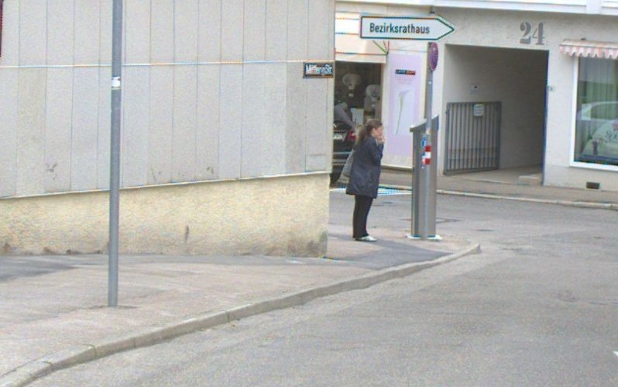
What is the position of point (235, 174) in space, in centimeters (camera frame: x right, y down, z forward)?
(-79, -21, 2848)

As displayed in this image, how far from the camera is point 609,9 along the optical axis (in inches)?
1966

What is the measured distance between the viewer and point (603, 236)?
41543 mm

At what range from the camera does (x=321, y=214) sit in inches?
1180

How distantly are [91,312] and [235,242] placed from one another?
7973 mm

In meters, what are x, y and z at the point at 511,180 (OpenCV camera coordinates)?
(3.99, -0.26, 52.37)

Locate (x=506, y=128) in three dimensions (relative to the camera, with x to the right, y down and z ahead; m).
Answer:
(4.01, -1.31, 53.93)

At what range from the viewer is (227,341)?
2005 cm

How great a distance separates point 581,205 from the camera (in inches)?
1914

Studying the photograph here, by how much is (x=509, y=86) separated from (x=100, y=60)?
28074 millimetres

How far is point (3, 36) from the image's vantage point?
82.6 ft

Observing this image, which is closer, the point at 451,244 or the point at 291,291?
the point at 291,291

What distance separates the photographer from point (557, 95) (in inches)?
2174

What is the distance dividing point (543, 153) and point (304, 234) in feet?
84.5

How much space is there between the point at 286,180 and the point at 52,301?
806 cm

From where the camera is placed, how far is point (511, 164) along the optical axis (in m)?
54.1

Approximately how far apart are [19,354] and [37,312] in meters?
3.17

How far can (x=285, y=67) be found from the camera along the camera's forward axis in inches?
1150

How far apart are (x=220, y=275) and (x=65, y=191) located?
179cm
